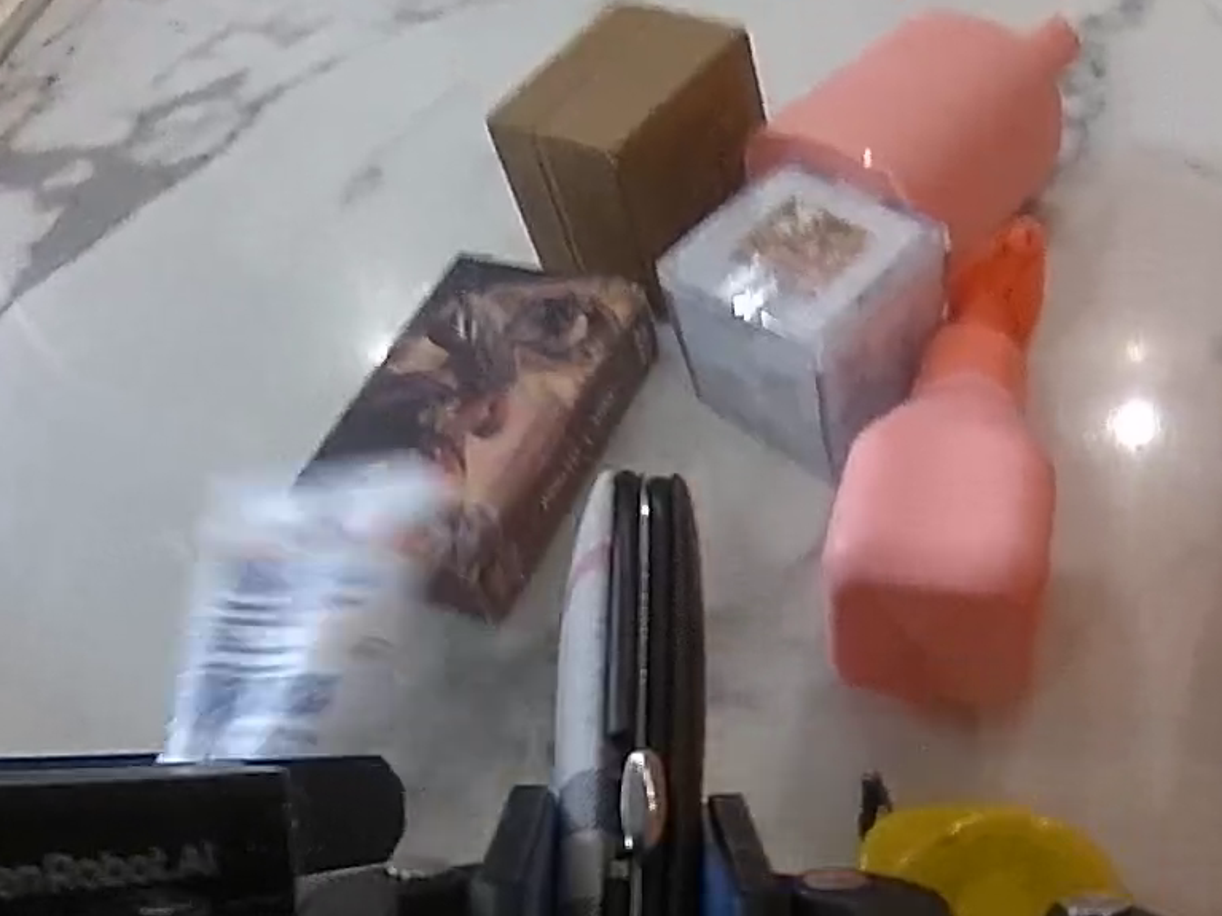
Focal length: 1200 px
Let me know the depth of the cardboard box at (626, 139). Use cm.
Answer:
around 27.0 cm
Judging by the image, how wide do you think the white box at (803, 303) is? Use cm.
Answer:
around 5.9 cm
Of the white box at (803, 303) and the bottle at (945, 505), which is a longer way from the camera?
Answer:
the white box
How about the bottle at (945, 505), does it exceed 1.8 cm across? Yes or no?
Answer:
yes
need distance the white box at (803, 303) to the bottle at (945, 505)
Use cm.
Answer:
around 5.8 cm
